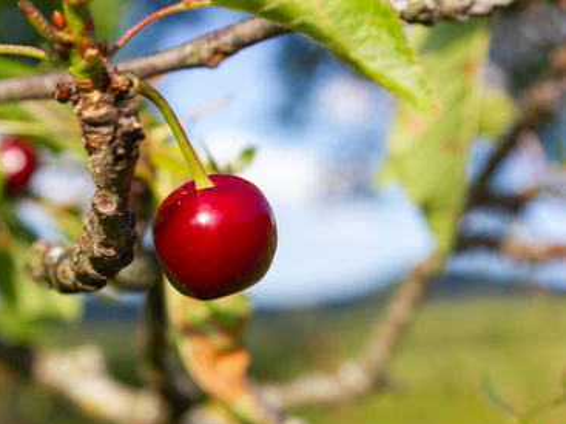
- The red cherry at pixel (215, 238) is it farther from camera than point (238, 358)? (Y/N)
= N
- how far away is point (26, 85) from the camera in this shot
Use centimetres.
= 20.1
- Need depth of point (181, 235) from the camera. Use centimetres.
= 16.6
